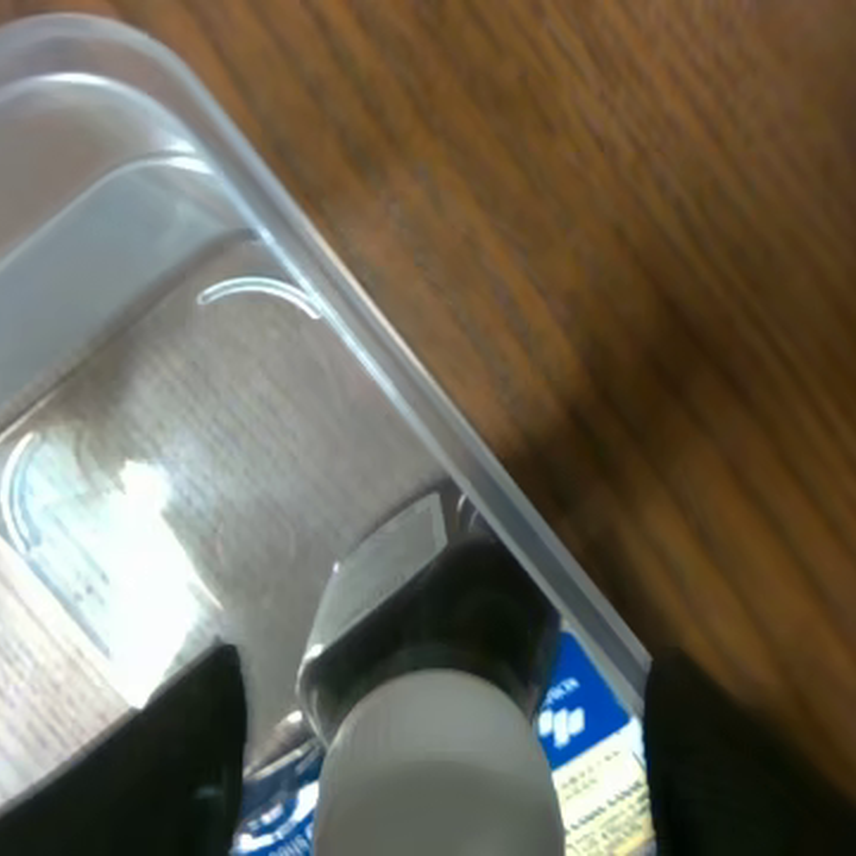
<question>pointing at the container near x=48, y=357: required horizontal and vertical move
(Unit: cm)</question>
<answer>10.3 cm to the left, 0.5 cm up</answer>
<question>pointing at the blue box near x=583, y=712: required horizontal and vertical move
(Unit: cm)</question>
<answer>3.1 cm to the right, 6.1 cm down</answer>
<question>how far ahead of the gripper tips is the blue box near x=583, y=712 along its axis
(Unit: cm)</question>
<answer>6.0 cm</answer>
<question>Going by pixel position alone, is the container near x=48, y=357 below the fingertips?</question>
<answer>no</answer>
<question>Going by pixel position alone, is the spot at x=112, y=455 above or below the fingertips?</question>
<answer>above</answer>
